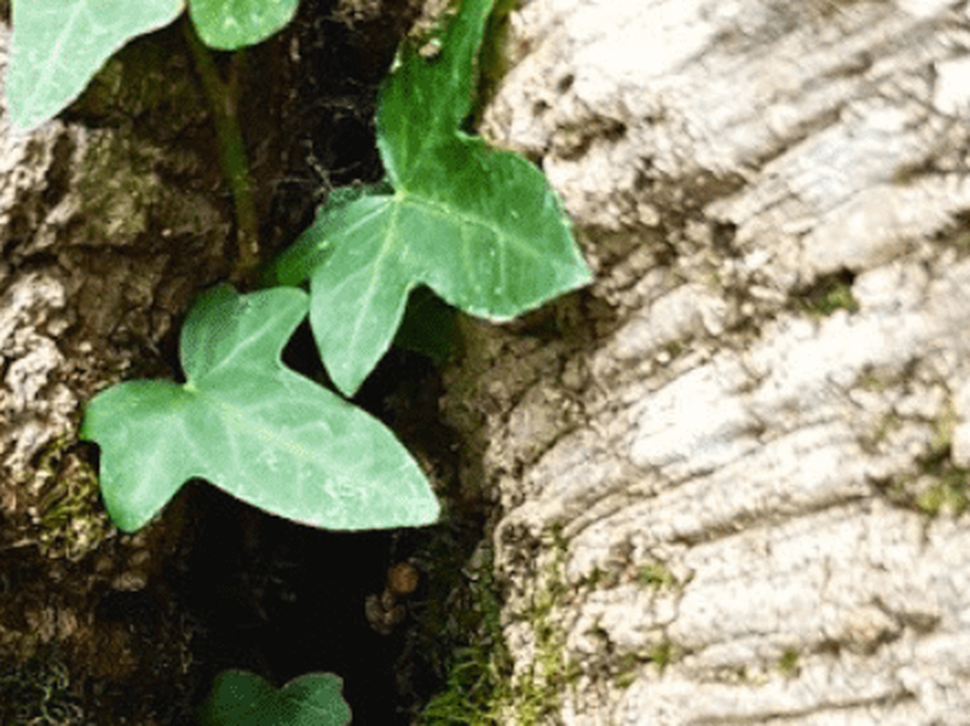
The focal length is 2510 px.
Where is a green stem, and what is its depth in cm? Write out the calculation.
Position in the image: (229, 149)
Endpoints: (187, 14), (255, 271)
Apparent span = sqrt((255 - 187)^2 + (271 - 14)^2) = 266 px
Actual span ≈ 3.8 cm
Depth = focal length * actual span / apparent span = 2510 * 3.8 / 266 = 35.9 cm
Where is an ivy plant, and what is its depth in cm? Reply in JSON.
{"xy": [359, 235], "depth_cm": 35.1}
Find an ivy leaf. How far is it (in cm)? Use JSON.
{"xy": [435, 211], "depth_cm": 34.5}
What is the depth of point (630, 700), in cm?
34.6
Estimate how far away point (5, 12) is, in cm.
34.3
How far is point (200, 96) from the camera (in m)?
0.358
